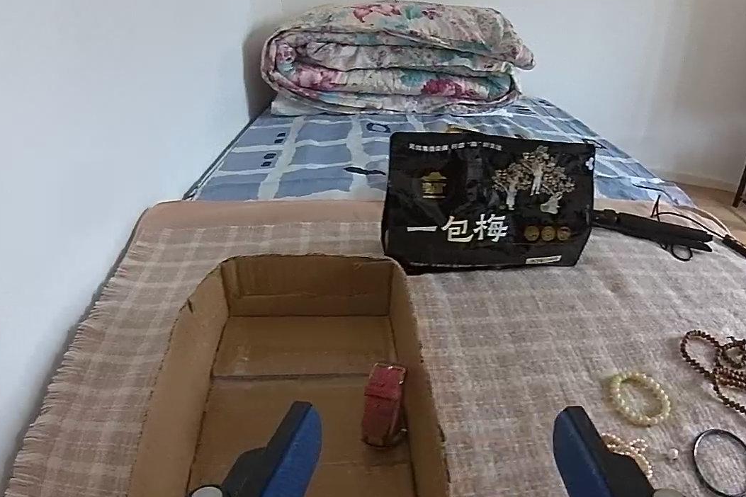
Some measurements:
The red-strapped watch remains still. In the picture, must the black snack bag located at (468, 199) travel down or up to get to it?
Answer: down
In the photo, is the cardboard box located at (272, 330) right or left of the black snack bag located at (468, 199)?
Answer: left
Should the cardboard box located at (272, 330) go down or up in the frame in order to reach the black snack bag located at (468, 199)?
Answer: up
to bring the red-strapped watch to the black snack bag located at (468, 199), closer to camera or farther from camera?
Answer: farther
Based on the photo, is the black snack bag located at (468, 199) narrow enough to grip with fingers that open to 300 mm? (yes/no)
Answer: yes
